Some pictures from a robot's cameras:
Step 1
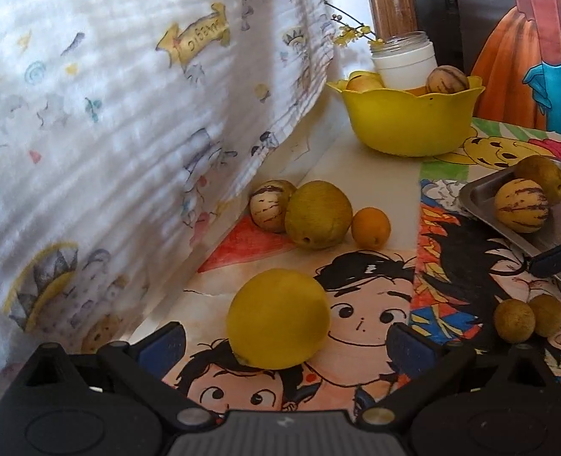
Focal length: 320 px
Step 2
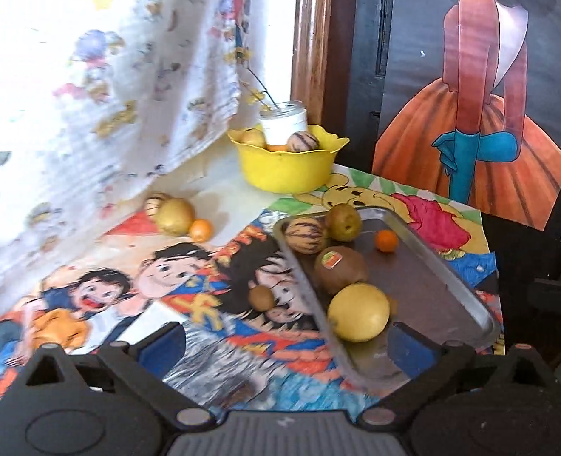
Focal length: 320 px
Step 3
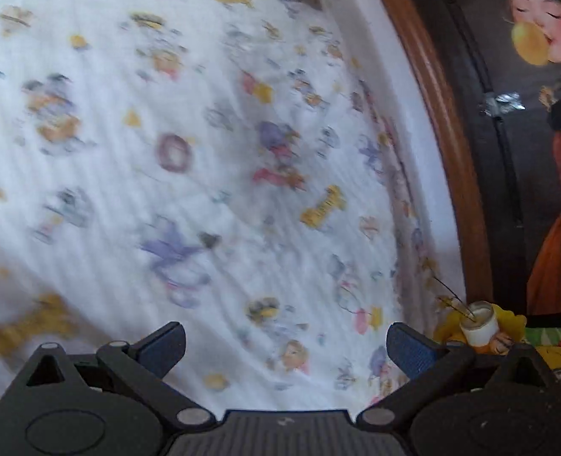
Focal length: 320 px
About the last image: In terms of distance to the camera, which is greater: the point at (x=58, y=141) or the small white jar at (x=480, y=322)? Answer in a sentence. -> Between the point at (x=58, y=141) and the small white jar at (x=480, y=322), the object deeper in the scene is the small white jar at (x=480, y=322).
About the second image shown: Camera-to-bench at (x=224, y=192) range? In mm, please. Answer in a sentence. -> The bench at (x=224, y=192) is at a depth of 574 millimeters.
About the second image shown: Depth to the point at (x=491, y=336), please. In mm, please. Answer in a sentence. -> The depth of the point at (x=491, y=336) is 271 millimeters.
